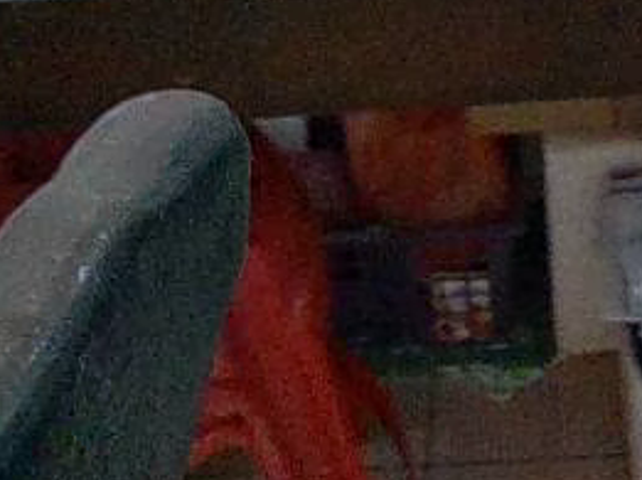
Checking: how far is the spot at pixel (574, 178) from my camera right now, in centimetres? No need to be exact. 97
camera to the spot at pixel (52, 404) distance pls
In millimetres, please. 68
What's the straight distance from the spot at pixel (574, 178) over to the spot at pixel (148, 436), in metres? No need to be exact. 0.93
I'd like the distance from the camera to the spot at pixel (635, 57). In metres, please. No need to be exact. 0.37
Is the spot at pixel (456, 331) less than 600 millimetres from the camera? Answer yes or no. No
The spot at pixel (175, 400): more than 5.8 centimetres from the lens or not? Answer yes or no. Yes
